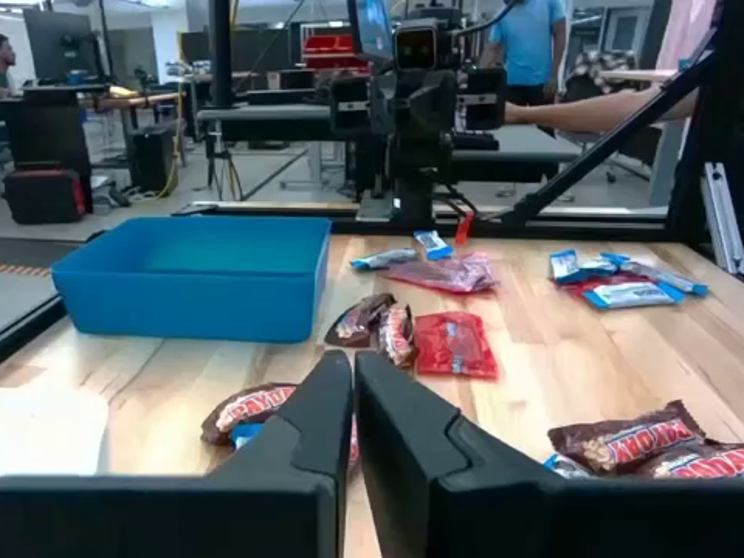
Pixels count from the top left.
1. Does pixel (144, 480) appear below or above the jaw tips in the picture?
below
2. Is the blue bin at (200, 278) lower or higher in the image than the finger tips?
higher
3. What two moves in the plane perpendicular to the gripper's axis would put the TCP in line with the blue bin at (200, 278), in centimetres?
left by 10.4 cm, down by 9.0 cm
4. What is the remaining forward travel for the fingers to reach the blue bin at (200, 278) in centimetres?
31.7 cm
